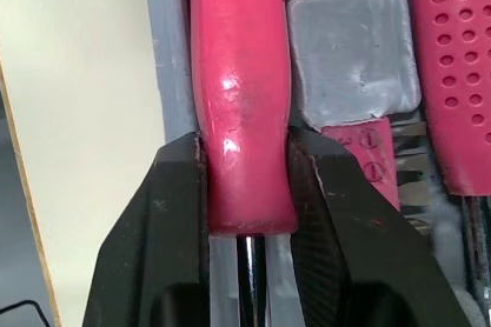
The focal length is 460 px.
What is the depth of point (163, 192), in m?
0.073
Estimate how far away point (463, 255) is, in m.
0.107
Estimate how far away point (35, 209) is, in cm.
14.1
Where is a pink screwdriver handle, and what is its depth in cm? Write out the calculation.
Pixel: (237, 71)
Edges: (191, 49), (288, 44)
Apparent size = sqrt((288 - 191)^2 + (49 - 44)^2) = 97 px
Actual size ≈ 2.0 cm
Distance from the camera = focal length * actual size / apparent size = 460 * 2.0 / 97 = 9.5 cm
